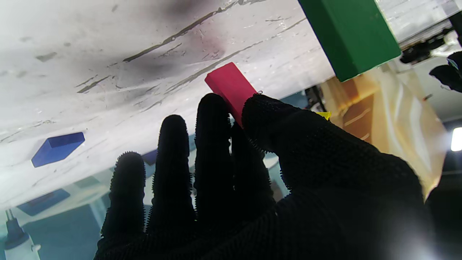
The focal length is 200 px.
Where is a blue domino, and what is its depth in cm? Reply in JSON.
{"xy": [58, 149], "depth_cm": 12.2}
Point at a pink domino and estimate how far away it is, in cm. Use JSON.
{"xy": [231, 85], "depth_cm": 11.5}
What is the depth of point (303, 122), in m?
0.073
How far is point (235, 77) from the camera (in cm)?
11.6
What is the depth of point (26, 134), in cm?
9.6
